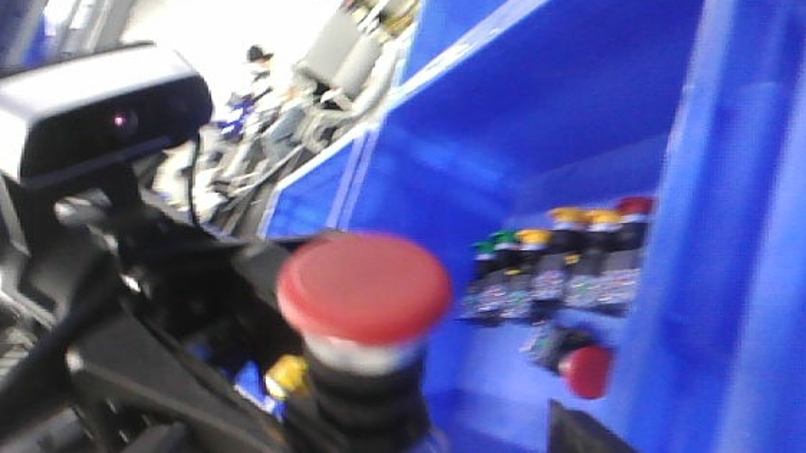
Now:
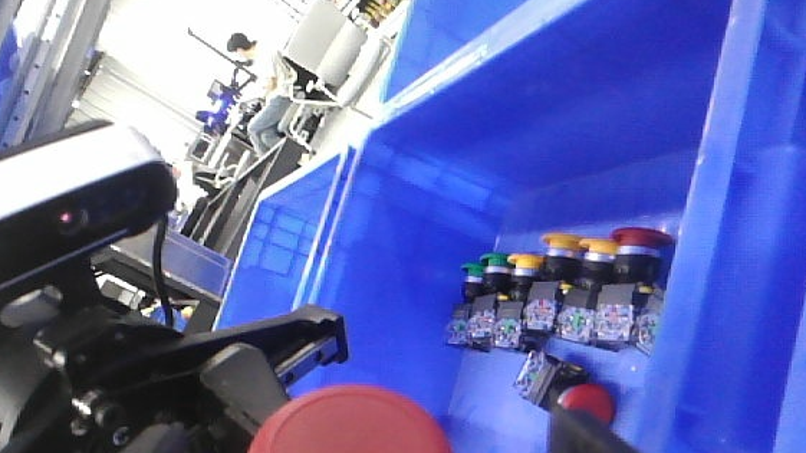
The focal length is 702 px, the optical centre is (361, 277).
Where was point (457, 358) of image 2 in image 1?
[469, 335]
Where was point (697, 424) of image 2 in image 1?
[682, 333]
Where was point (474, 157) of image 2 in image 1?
[486, 139]
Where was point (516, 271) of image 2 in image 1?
[525, 246]
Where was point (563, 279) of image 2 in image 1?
[571, 251]
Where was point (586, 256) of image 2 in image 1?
[592, 228]
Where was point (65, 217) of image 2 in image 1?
[118, 120]
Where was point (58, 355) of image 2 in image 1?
[109, 238]
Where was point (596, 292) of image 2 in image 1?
[602, 260]
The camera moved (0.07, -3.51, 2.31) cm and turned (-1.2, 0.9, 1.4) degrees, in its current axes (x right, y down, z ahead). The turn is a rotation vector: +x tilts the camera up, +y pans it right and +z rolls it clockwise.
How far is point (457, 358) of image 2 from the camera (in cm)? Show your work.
Same point in image 1: (469, 335)
Lens distortion: small
With the camera's turn undone = (469, 335) rotated by (1.2, -0.9, -1.4) degrees = (459, 318)
Shift in y = 318 − 358 = -40 px
Pixels from centre = 318 − 277 = 41 px
Depth = (focal length × move down − pixels from centre × move ahead) ÷ shift = (702 × (-3.51) − 41 × 2.31) ÷ (-40) = (-2464.02 − 94.71) ÷ (-40) = -2558.73 ÷ (-40) = 64.0 cm
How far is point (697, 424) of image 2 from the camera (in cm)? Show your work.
Same point in image 1: (682, 333)
Lens distortion: small
With the camera's turn undone = (682, 333) rotated by (1.2, -0.9, -1.4) degrees = (669, 310)
Shift in y = 310 − 424 = -114 px
Pixels from centre = 310 − 277 = 33 px
Depth = (focal length × move down − pixels from centre × move ahead) ÷ shift = (702 × (-3.51) − 33 × 2.31) ÷ (-114) = (-2464.02 − 76.23) ÷ (-114) = -2540.25 ÷ (-114) = 22.3 cm
